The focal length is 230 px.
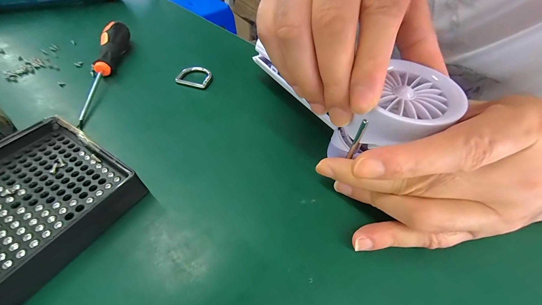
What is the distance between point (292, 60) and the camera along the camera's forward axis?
12.8cm

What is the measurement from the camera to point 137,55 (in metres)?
0.268

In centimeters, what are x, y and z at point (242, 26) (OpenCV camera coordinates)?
(-17.4, -77.3, 141.0)

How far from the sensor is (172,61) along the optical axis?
265mm

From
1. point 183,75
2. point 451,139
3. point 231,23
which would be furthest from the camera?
point 231,23

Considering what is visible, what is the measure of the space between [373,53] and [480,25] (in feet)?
0.445

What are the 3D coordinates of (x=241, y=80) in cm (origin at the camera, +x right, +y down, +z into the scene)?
(-3.1, -7.7, 24.4)

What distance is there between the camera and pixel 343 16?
0.105 m

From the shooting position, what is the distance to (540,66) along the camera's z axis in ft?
0.555

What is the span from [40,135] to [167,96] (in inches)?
3.92

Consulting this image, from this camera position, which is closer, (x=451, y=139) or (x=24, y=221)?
(x=451, y=139)

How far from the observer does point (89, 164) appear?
15.2 cm

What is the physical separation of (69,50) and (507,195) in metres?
0.399

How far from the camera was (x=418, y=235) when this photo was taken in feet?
0.444

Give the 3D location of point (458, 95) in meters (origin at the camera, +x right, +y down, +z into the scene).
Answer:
(0.106, -0.032, 0.130)

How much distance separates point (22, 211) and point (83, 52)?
0.219 meters

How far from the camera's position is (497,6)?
163 mm

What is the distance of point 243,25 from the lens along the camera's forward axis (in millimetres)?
1410

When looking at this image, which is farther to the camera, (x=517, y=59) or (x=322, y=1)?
(x=517, y=59)

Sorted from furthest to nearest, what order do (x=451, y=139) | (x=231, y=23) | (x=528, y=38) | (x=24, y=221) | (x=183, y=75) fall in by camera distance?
(x=231, y=23), (x=183, y=75), (x=528, y=38), (x=24, y=221), (x=451, y=139)

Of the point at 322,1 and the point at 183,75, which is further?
the point at 183,75

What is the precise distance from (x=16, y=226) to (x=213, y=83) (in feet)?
0.578

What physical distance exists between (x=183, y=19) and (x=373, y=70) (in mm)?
324
